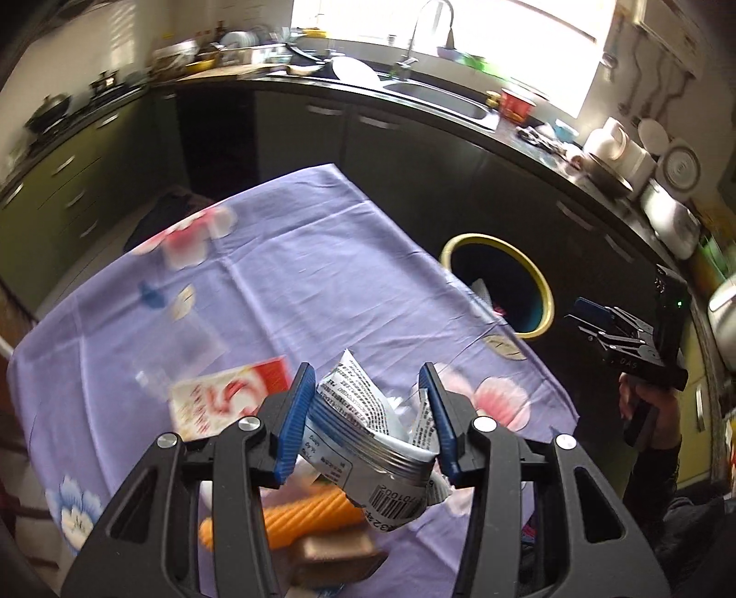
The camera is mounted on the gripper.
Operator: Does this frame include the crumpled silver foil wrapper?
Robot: Yes
